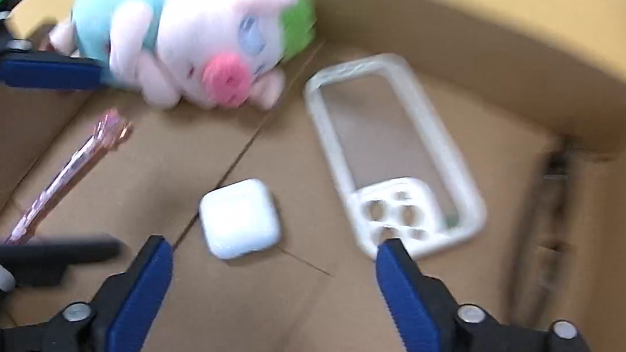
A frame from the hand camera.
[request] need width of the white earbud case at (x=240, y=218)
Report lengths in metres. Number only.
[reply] 0.047
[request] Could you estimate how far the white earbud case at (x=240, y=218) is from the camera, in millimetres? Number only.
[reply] 206
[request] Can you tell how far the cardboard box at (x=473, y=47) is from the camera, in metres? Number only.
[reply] 0.229
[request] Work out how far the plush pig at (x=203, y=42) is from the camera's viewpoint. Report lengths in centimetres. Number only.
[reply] 22.6
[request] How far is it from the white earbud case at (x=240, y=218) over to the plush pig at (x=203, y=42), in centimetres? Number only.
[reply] 11.7
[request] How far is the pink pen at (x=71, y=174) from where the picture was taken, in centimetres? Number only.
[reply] 25.6
